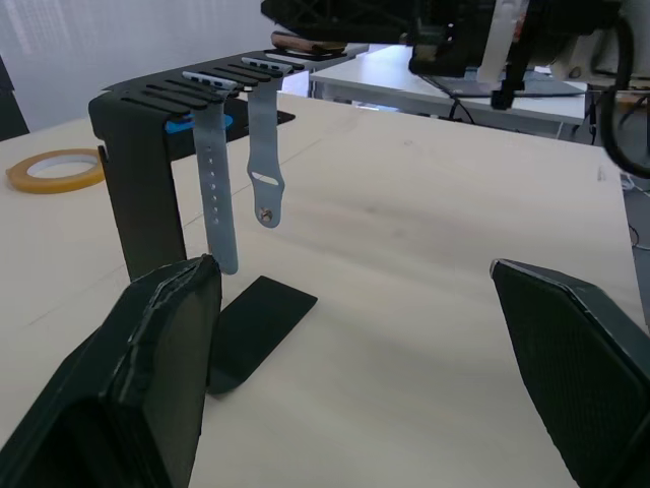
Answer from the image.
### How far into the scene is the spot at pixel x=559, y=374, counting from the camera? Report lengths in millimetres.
73 millimetres.

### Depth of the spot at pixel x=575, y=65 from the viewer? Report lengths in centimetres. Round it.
19 centimetres.

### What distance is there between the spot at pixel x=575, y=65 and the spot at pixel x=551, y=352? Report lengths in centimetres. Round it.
18 centimetres.

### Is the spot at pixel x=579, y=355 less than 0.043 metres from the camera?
No.

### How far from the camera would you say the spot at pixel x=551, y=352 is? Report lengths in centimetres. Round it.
8 centimetres.

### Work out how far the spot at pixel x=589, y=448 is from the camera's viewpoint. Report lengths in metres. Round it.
0.07 metres.

